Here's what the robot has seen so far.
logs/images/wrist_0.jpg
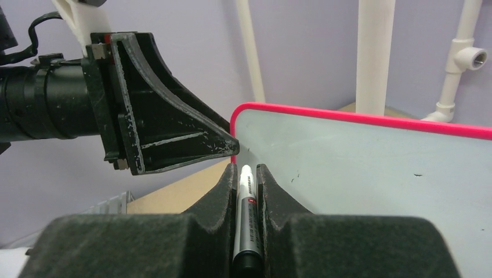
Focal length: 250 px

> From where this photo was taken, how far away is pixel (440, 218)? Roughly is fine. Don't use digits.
sixteen centimetres
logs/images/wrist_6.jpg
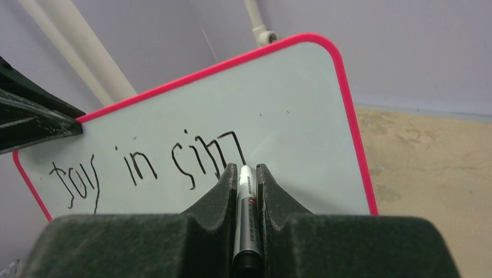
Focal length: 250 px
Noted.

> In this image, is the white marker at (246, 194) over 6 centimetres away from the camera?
yes
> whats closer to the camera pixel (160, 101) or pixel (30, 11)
pixel (160, 101)
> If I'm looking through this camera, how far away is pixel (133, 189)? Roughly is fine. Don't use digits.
twenty-four centimetres
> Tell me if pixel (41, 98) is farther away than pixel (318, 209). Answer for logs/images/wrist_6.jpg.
yes
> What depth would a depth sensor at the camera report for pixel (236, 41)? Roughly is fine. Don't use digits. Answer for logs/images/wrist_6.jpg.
seventy-one centimetres
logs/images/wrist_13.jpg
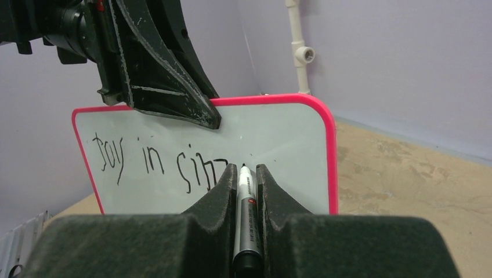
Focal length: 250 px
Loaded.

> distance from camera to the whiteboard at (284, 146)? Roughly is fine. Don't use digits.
nineteen centimetres
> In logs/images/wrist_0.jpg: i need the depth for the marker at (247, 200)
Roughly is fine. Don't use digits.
eleven centimetres
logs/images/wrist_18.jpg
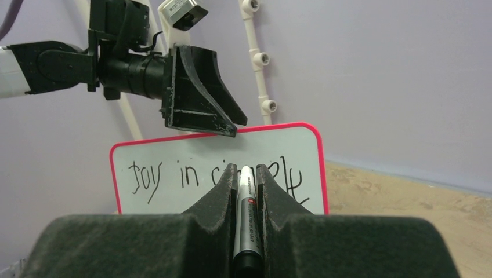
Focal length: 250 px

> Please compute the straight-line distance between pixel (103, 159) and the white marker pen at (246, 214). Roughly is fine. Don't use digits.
seventy-seven centimetres
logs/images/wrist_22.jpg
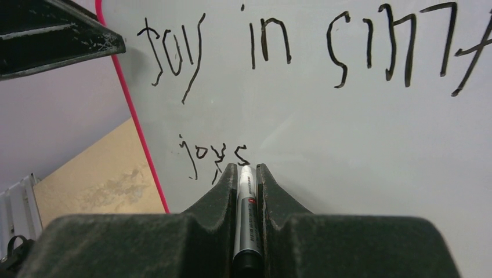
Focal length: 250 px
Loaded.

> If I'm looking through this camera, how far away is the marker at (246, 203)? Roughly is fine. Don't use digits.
eleven centimetres
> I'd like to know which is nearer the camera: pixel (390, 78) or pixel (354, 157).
pixel (390, 78)
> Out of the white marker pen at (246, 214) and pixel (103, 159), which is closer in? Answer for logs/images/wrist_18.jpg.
the white marker pen at (246, 214)
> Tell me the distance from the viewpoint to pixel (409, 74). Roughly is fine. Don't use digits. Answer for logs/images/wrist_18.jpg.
fifty-two centimetres
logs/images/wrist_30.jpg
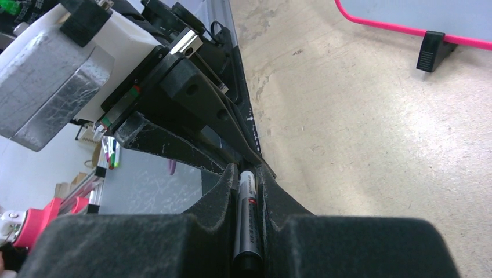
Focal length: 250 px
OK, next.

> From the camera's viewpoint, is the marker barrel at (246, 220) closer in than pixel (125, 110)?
yes
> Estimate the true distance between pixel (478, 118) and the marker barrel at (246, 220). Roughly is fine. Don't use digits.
twenty centimetres
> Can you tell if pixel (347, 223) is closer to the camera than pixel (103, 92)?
yes
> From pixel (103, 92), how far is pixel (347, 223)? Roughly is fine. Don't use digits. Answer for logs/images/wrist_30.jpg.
fourteen centimetres
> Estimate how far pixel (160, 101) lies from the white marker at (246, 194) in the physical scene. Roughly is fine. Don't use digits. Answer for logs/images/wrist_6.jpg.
thirteen centimetres
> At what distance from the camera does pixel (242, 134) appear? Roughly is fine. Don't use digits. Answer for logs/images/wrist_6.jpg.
twenty centimetres
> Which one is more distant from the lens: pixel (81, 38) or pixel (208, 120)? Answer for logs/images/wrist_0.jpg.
pixel (208, 120)
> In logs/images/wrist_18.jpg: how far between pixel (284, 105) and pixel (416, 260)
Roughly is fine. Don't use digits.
seventy-eight centimetres
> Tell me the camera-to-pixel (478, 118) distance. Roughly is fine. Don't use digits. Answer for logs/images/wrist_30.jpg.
eighteen centimetres
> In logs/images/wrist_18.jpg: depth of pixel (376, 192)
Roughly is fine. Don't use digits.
fifty-seven centimetres
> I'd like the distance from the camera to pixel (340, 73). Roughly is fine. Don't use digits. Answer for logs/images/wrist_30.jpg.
twenty-eight centimetres
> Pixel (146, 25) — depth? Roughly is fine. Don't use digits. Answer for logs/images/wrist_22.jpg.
twenty centimetres
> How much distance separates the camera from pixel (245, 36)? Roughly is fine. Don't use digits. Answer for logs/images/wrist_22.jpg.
eighteen centimetres
